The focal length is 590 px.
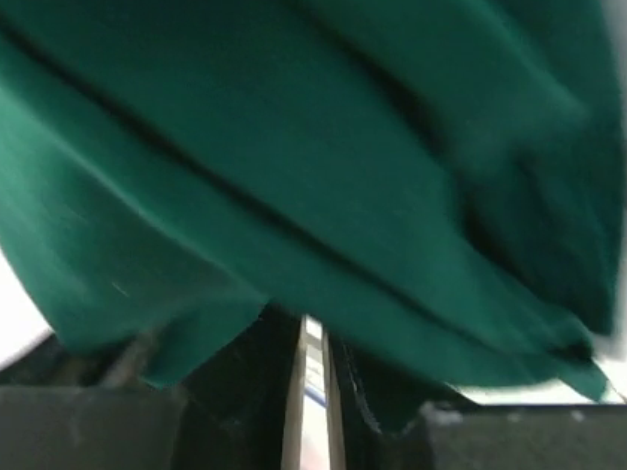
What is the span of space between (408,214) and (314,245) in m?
0.02

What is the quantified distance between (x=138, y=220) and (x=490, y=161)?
0.06 metres

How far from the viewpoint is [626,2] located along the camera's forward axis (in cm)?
9.7

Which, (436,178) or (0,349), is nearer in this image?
(436,178)

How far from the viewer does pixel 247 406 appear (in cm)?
7.2

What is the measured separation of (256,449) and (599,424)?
42 mm

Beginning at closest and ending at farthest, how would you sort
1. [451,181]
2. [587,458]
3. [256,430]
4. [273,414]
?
[587,458]
[256,430]
[273,414]
[451,181]

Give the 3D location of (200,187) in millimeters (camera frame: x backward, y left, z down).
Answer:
(-96, 18, -8)

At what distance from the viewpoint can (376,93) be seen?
10.0cm

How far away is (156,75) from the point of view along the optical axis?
0.09 m

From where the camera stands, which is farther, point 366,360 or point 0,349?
point 0,349

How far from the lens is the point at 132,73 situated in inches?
3.63

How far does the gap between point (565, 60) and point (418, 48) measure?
0.089 ft

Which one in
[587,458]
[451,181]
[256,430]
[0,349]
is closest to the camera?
[587,458]

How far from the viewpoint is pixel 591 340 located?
0.13 m

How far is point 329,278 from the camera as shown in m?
0.10

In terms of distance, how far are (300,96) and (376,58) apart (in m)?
0.01

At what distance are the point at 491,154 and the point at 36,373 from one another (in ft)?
0.38

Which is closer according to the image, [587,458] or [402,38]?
[587,458]

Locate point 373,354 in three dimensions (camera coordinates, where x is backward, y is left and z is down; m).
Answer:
(-0.095, -0.010, 0.019)

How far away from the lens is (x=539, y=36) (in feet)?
0.33

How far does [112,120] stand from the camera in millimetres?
92

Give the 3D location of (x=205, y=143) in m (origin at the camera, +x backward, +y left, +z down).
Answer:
(-0.095, 0.018, -0.015)
